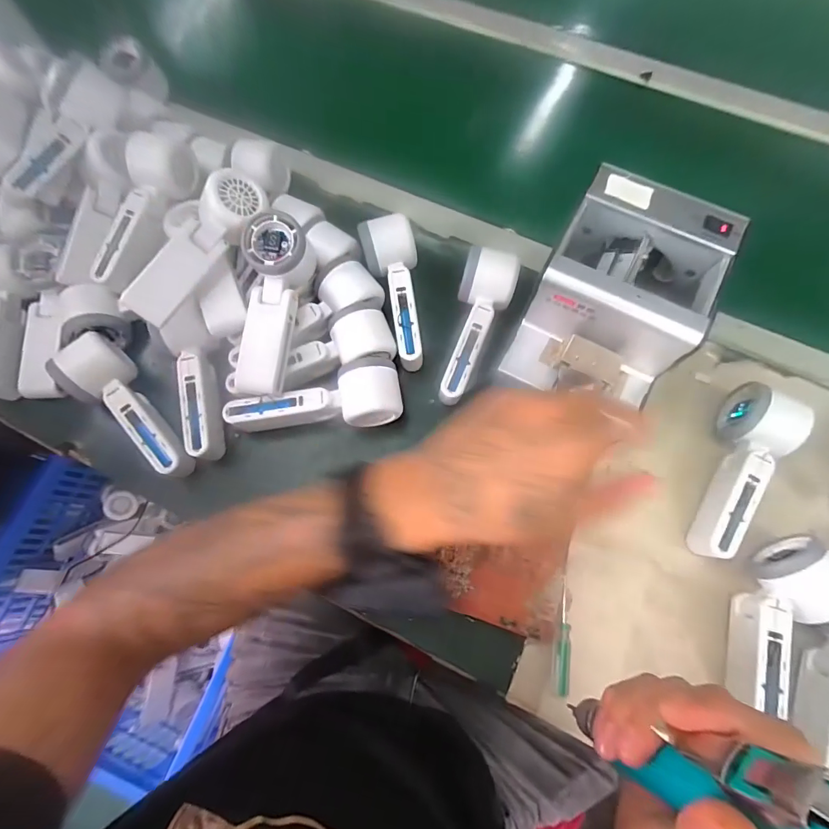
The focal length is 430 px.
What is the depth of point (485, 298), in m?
0.41
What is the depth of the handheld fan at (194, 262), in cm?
41.0
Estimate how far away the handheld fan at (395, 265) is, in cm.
44.8
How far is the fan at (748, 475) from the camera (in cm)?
39.3
